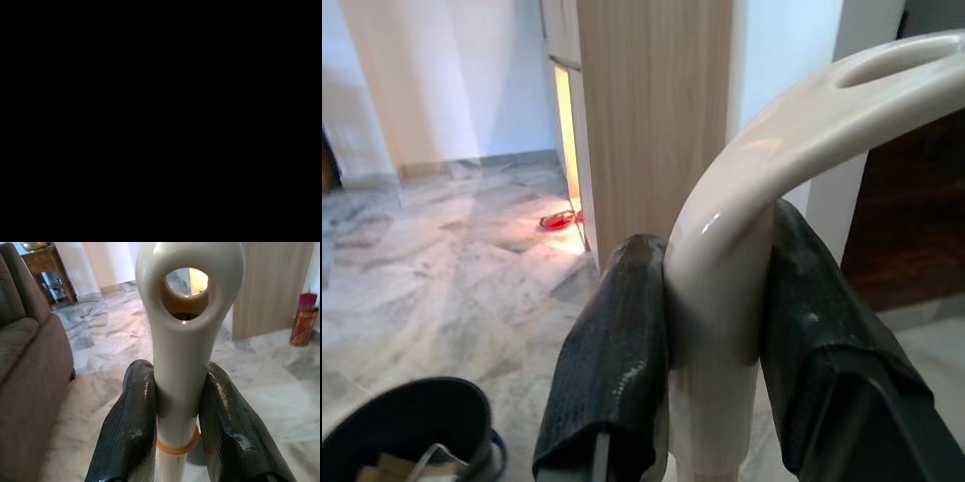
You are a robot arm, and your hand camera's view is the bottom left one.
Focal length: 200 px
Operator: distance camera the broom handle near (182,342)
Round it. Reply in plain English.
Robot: In this image, the depth of the broom handle near (182,342) is roughly 6 cm.
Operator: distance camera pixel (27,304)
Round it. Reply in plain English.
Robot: In this image, the depth of pixel (27,304) is roughly 96 cm.
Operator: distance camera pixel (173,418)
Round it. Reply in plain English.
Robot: In this image, the depth of pixel (173,418) is roughly 9 cm.
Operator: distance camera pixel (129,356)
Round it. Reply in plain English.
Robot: In this image, the depth of pixel (129,356) is roughly 147 cm.
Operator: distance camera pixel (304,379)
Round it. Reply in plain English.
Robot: In this image, the depth of pixel (304,379) is roughly 102 cm.
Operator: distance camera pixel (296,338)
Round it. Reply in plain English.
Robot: In this image, the depth of pixel (296,338) is roughly 122 cm.
